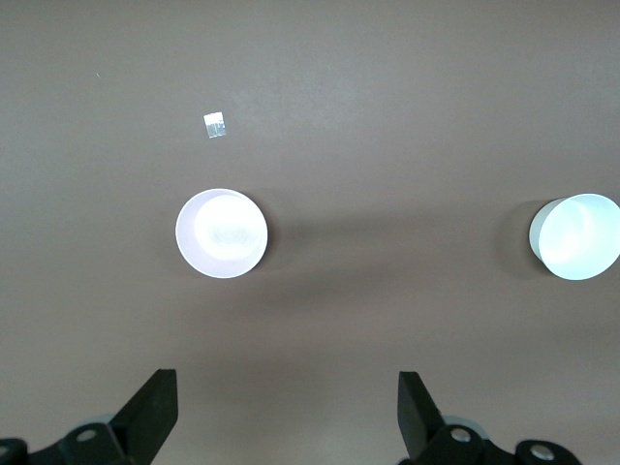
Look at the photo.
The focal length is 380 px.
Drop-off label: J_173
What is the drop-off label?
The drop-off label is J_173.
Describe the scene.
Two pale, round, cup-like objects sit on a plain grey-brown surface, one left of centre and one at the right edge. A small white and silvery square lies above the left one. Two dark gripper parts reach in from the bottom edge.
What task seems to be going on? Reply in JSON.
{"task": "unclear, possibly handling the pale round objects", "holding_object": false}
wrist cam says up or down from the gripper axis for the point at (221, 233)? Format: JSON
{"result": "up"}
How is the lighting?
The pale round objects look very bright and washed out, while the surface is dimmer with soft shadows.
